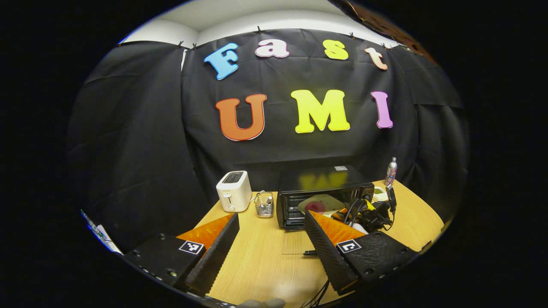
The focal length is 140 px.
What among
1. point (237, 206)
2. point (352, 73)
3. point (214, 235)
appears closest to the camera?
point (214, 235)

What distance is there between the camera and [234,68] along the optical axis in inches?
25.80

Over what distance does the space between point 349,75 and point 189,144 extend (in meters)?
1.14

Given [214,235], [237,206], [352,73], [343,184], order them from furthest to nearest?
[352,73], [237,206], [343,184], [214,235]

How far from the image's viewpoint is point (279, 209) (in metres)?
0.41

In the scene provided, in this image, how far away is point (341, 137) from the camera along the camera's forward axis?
2.325 feet

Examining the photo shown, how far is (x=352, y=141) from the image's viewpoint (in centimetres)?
70.3

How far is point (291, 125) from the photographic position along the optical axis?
2.380ft

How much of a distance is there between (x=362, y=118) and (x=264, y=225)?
837 mm

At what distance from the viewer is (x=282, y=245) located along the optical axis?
0.36m

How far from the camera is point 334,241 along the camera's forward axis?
0.08 meters

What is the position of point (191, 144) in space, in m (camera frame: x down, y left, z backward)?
(-0.090, 0.520, -0.761)

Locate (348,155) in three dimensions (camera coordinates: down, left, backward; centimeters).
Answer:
(-0.6, -44.5, -71.8)

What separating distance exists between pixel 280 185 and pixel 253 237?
0.24m

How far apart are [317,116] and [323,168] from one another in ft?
1.18

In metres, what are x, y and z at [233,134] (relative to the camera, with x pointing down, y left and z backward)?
(-0.142, 0.221, -0.751)

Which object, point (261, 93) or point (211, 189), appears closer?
point (261, 93)

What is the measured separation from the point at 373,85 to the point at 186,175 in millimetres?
1386

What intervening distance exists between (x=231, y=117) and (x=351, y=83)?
2.572ft

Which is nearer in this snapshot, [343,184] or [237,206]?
[343,184]

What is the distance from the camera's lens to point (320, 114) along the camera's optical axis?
0.70m

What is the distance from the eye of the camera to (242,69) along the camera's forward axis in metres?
0.66

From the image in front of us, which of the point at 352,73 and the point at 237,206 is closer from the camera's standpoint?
the point at 237,206
